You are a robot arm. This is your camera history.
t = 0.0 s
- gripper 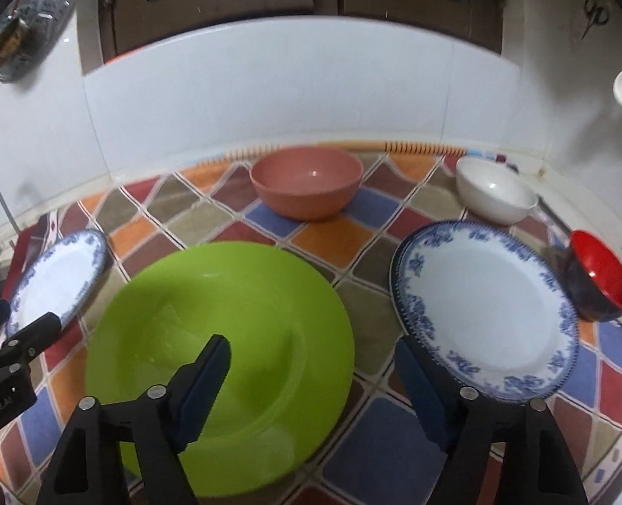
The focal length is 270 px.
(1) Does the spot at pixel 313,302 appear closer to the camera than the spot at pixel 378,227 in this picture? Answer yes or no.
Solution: yes
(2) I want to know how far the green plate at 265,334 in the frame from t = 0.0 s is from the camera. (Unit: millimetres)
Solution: 186
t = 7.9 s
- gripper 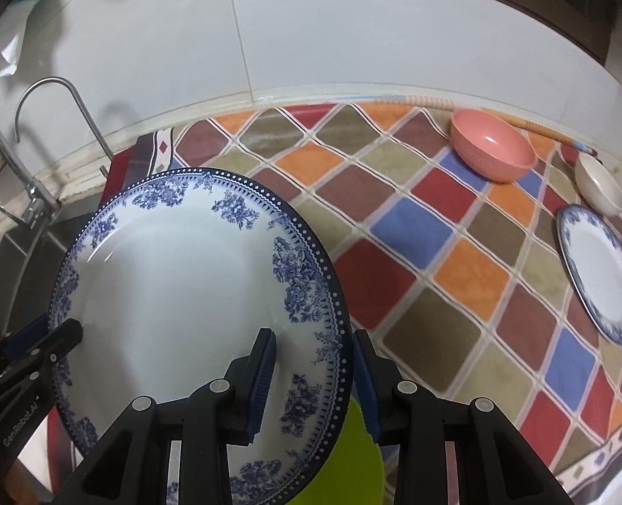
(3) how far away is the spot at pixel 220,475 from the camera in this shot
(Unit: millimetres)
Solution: 41
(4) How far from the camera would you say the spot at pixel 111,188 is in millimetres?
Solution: 294
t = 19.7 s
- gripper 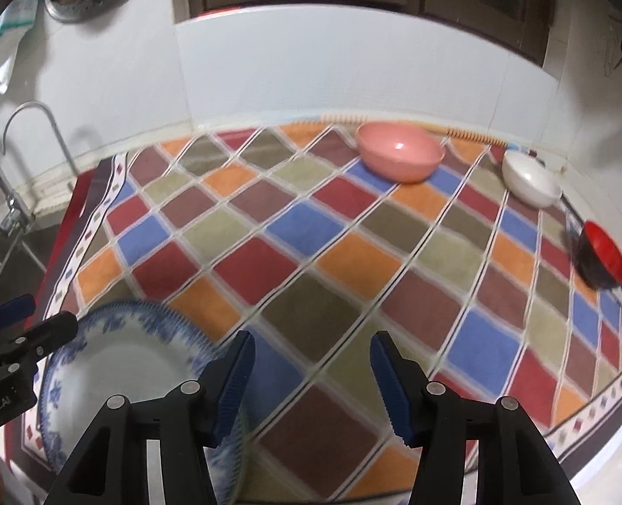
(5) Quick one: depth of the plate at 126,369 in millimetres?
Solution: 168
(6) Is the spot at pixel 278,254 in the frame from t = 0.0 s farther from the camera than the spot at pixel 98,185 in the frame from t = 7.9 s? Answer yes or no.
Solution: no
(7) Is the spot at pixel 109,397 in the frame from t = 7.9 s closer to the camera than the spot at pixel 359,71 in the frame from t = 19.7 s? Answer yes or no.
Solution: yes
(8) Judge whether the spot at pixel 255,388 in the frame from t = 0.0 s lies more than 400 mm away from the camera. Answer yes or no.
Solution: no
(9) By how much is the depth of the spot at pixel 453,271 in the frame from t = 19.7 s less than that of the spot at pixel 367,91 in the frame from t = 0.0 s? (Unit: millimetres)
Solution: 81
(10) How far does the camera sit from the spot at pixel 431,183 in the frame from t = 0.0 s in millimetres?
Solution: 356
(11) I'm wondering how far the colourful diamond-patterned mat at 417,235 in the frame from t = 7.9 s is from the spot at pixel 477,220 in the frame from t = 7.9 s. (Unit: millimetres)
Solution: 80
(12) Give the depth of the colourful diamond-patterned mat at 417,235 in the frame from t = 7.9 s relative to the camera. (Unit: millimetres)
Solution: 235
